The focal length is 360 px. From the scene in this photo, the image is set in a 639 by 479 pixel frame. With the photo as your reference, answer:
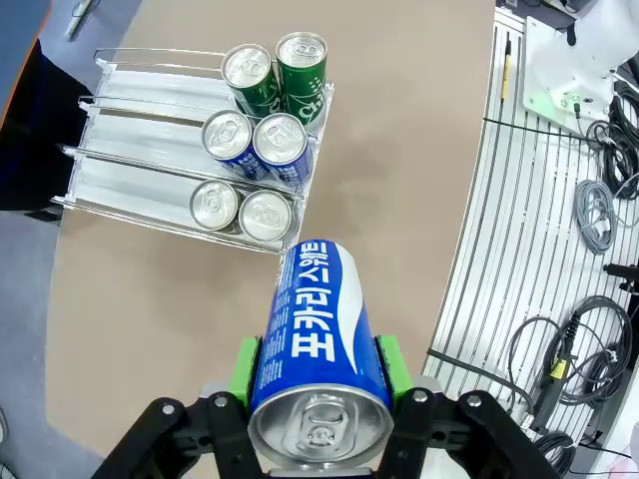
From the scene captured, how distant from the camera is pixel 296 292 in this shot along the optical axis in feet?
0.499

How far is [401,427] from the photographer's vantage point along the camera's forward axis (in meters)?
0.089

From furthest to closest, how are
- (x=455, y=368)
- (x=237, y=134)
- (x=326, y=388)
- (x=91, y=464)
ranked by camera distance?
(x=91, y=464), (x=455, y=368), (x=237, y=134), (x=326, y=388)

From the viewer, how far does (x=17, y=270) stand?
1355 mm

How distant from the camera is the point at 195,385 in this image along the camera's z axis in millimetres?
472

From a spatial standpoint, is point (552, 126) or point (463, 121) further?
point (552, 126)

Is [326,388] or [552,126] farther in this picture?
[552,126]

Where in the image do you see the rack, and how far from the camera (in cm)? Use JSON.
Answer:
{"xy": [131, 145], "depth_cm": 46.7}

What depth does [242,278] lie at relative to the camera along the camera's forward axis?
18.62 inches

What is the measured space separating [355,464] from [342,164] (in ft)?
1.328

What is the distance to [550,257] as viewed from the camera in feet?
1.990

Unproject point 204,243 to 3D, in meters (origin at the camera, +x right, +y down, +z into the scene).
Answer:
(-0.160, 0.003, 0.473)

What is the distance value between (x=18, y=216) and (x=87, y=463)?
1.338 meters

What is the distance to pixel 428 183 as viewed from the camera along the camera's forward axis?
0.473 m

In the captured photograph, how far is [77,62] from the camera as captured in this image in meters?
1.372

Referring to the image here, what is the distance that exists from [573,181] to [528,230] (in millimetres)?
163

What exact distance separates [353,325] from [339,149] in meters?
0.375

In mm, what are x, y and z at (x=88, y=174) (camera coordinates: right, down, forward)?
(-359, -104, 466)
